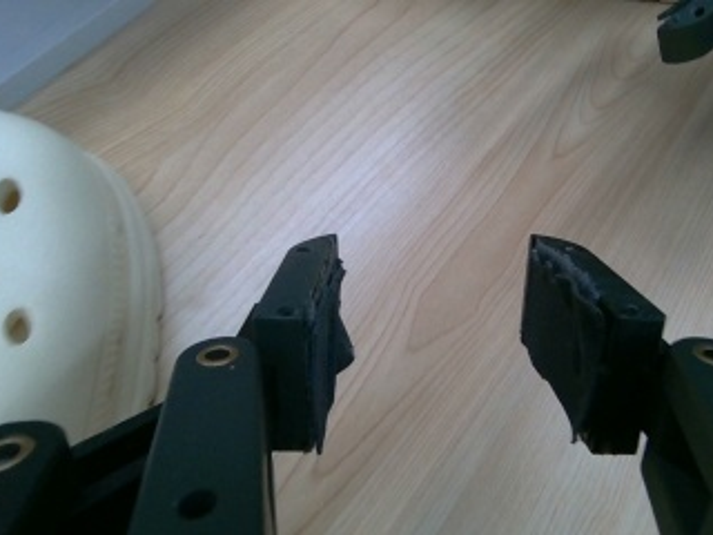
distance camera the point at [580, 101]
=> 10.1 in
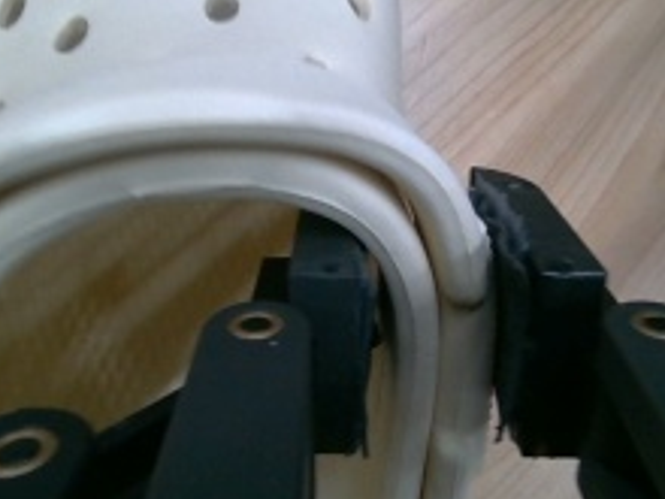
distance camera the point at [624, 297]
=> 7.3 in
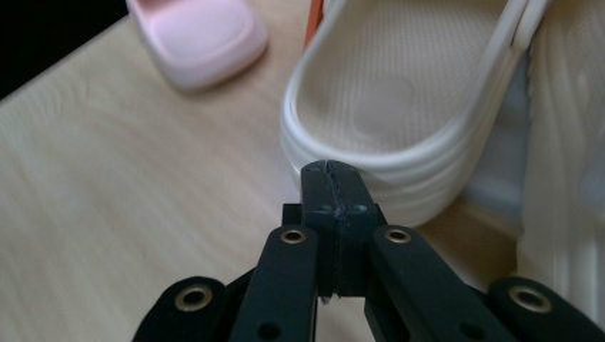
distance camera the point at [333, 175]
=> 3.9 in
